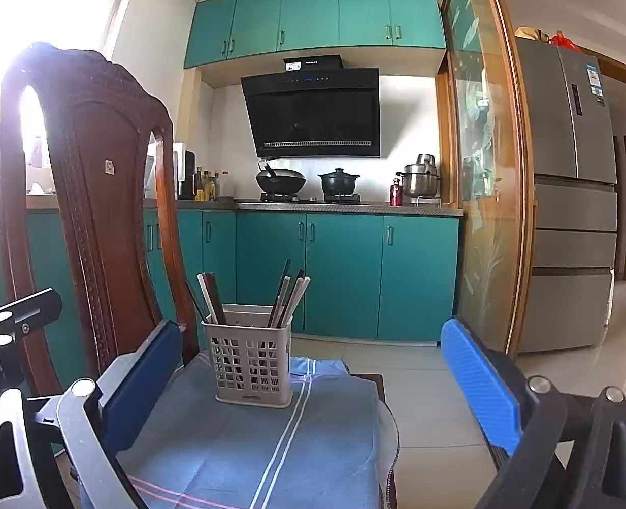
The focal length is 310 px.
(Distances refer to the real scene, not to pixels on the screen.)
Kindly provide the distance between pixel (233, 29) and pixel (573, 333).
Answer:
Approximately 3.03 m
what depth is pixel (301, 34) at
Answer:
Approximately 1.70 m
I'm wondering how far pixel (233, 144) is from pixel (372, 316).
Answer:
Approximately 1.68 m
please estimate depth for pixel (233, 144)
Answer:
Approximately 2.34 m
Guess how far pixel (573, 333) is from the lens.
Answer:
Approximately 1.36 m
More than 3 m between the camera and pixel (549, 357)? True or false?
Answer:
False
the depth at pixel (372, 316)?
Answer:
Approximately 1.75 m
